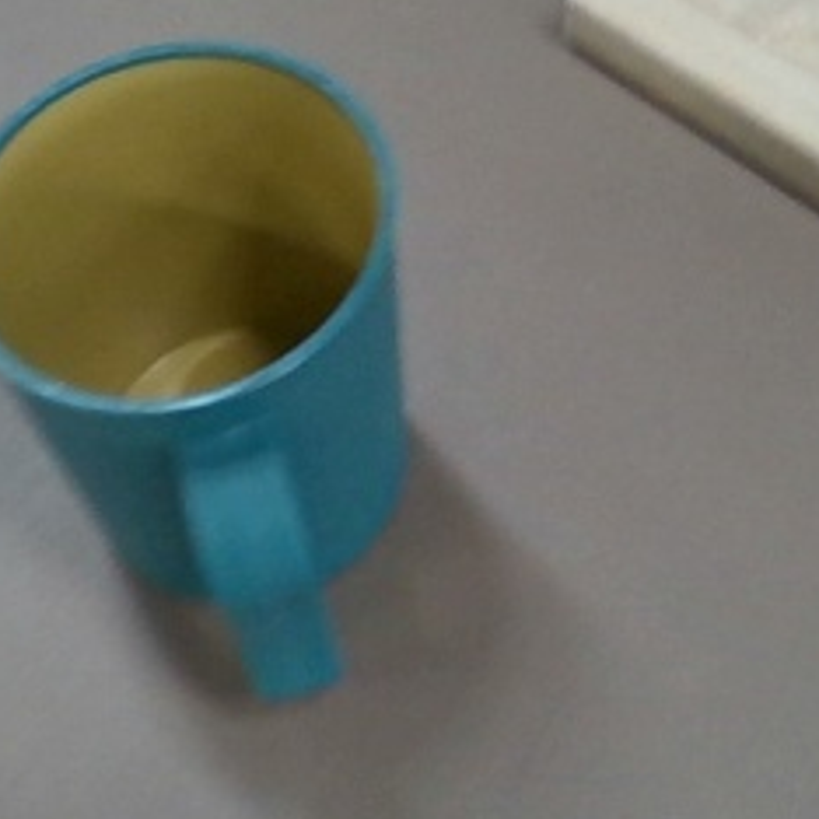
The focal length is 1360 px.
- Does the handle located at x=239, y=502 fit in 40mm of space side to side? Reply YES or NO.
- YES
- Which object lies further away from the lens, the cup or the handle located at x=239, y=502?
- the cup
